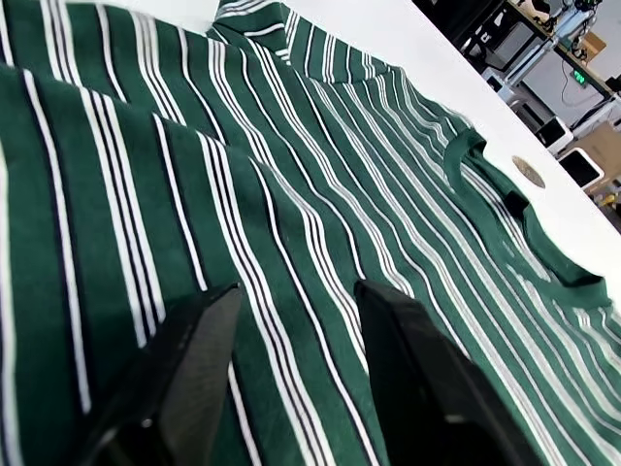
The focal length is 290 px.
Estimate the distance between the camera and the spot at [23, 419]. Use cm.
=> 8.1 centimeters
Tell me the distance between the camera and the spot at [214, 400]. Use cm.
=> 7.5 centimeters
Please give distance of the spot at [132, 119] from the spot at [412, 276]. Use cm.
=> 17.4 centimeters
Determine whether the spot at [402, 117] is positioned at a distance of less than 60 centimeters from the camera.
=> yes
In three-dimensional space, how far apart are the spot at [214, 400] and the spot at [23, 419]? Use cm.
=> 5.8 centimeters
